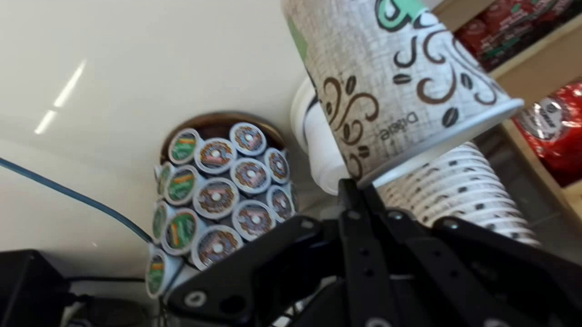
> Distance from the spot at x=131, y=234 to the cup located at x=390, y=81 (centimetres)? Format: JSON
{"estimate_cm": 67.2}
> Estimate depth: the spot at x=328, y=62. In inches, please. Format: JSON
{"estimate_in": 5.8}
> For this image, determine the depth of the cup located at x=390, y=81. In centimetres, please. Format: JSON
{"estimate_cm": 12.9}
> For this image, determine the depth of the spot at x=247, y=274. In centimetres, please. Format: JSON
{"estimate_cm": 9.4}
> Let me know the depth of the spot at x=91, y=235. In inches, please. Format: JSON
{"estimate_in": 25.7}
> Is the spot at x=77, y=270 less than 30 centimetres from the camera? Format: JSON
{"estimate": false}
